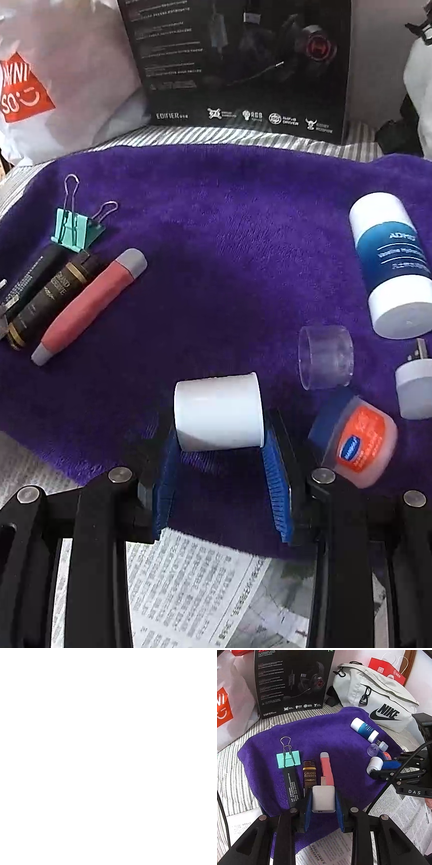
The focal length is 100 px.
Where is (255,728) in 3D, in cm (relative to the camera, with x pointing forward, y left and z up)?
(23.1, 19.3, 8.5)

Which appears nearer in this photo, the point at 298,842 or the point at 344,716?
the point at 298,842

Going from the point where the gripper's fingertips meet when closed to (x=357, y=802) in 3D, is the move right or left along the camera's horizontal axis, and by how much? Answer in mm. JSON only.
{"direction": "right", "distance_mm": 59}

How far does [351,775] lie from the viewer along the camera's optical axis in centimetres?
18.8

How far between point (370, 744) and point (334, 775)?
123 mm

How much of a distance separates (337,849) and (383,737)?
11.48 inches

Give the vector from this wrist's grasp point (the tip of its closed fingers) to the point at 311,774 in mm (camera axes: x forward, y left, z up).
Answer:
(38, 19, 15)

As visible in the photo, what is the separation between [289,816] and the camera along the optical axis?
0.07 m

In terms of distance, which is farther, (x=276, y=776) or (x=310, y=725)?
(x=310, y=725)

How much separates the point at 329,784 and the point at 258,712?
0.955ft

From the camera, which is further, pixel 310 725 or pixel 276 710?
pixel 276 710

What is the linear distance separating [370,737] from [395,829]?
227 mm

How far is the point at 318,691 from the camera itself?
27.0 centimetres

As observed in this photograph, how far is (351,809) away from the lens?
0.07m

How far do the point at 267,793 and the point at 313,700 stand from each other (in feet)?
0.97

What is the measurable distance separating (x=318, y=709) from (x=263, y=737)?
222mm

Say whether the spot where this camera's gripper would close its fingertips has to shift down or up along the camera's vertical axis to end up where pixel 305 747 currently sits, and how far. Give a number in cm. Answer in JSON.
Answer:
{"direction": "up", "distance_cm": 6.5}

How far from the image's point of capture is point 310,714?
0.30 meters

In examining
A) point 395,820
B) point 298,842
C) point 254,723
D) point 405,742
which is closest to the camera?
point 298,842

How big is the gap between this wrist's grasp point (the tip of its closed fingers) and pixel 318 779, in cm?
4.7

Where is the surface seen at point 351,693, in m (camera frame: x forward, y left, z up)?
(0.271, -0.086, 0.208)

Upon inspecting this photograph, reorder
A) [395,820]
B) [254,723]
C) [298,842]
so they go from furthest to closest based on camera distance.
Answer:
[254,723] → [395,820] → [298,842]

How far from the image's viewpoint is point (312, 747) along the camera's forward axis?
8.38 inches

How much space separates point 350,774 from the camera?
18.8 cm

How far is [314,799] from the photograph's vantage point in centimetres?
10.0

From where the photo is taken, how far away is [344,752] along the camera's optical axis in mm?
219

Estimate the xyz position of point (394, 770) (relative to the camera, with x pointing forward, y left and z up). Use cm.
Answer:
(14.6, -12.4, -2.1)
